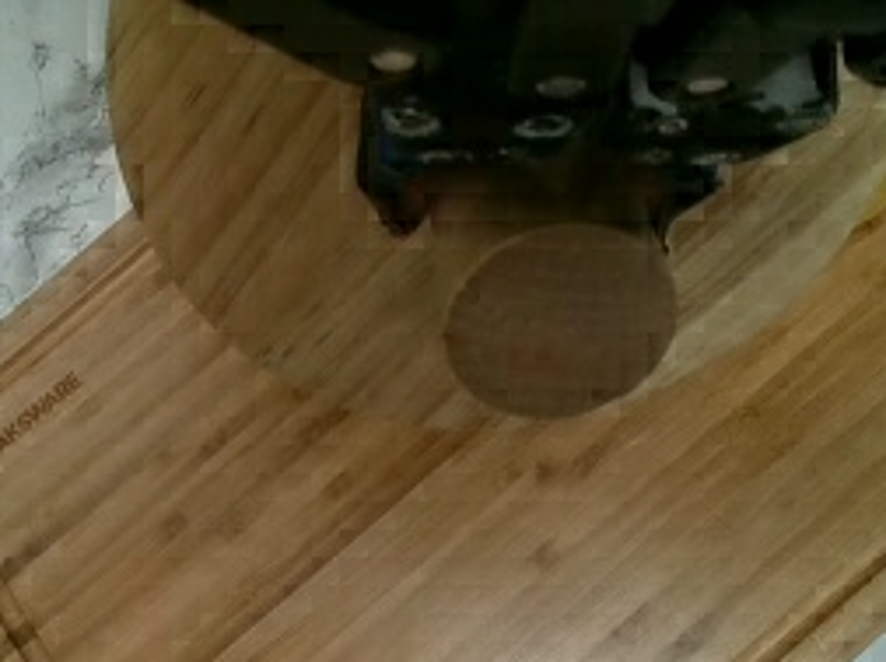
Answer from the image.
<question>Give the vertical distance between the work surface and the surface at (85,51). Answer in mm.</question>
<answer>0 millimetres</answer>
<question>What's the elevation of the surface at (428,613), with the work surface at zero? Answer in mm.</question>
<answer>22 millimetres</answer>
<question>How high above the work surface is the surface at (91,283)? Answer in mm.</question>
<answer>15 millimetres</answer>
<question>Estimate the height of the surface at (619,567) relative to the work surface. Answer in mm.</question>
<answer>18 millimetres</answer>
